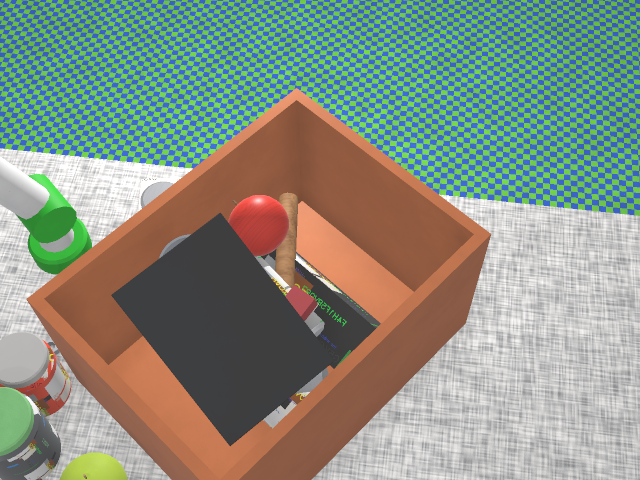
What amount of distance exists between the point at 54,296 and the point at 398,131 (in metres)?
1.376

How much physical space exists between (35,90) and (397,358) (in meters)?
1.602

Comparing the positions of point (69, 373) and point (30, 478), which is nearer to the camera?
point (30, 478)

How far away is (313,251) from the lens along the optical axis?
1.211 metres

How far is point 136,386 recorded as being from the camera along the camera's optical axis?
111.3cm

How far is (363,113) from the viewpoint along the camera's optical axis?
2225 millimetres

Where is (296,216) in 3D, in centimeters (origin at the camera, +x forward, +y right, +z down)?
(113.4, -3.0, -3.0)

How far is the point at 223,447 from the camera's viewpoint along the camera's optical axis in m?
1.070

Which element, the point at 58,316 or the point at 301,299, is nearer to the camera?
the point at 58,316

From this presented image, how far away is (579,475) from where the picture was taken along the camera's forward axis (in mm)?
1050

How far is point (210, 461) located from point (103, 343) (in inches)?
7.60

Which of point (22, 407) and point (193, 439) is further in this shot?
point (193, 439)

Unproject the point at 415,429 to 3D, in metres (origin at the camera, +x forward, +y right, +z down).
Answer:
(1.082, 0.116, 0.230)

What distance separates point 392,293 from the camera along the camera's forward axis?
1176 millimetres

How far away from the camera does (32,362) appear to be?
1018 mm

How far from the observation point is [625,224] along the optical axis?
4.038 ft

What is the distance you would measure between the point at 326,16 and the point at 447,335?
1.479 meters
